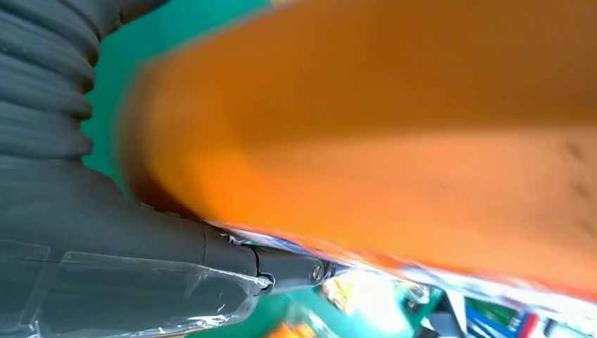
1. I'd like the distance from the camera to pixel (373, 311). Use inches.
20.9 inches
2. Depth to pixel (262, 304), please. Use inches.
13.5 inches
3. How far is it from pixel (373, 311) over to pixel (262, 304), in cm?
27.3 centimeters
